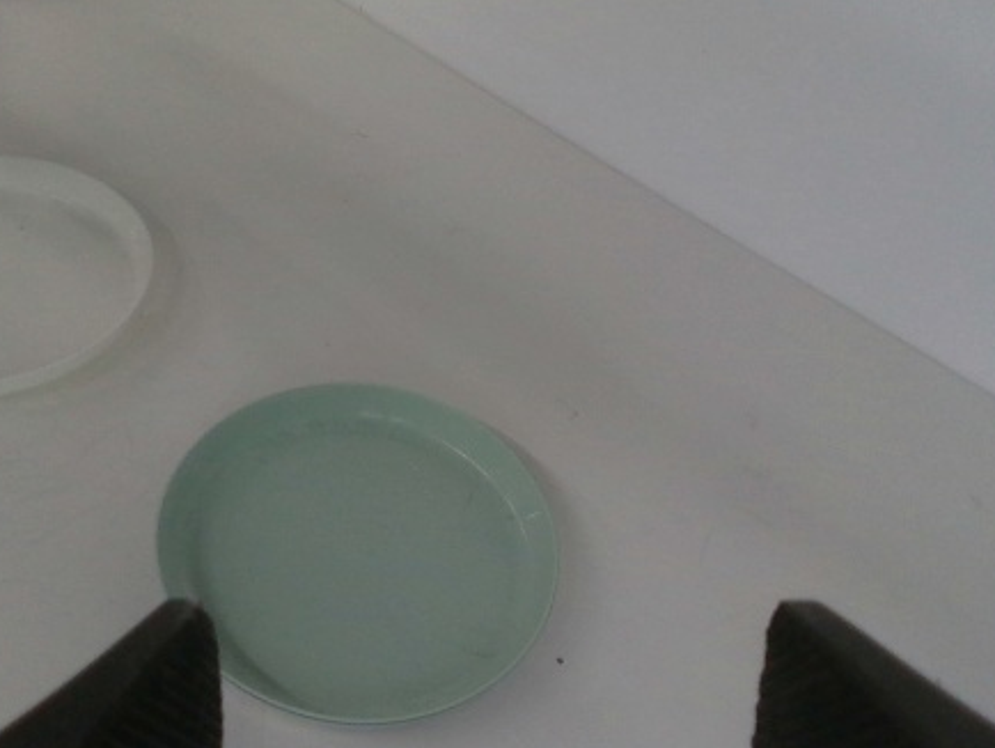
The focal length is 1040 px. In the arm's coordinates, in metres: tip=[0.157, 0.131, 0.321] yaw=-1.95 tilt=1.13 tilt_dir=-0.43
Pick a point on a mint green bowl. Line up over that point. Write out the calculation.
Mint green bowl: pixel (356, 549)
Where the gripper would land: below the image
Error right in the image ≈ -0.012 m
Error up in the image ≈ 0.235 m
Image right, in the arm's axes = (cos(yaw), sin(yaw)) = (cos(-1.95), sin(-1.95)) = (-0.370, -0.929)
Image up, in the arm's axes = (-sin(yaw), cos(yaw)) = (0.929, -0.370)
Move = error right · image right + error up · image up = -0.012 · (-0.370, -0.929) + 0.235 · (0.929, -0.370) = (0.223, -0.076) m
Goal = tip + move = (0.157, 0.131) + (0.223, -0.076) = (0.380, 0.055) m
Distance to move = √(0.223² + (-0.076)²) = 0.236 m
Lined up before moving (within 0.02 m)? 0.236 ≥ 0.02, so no
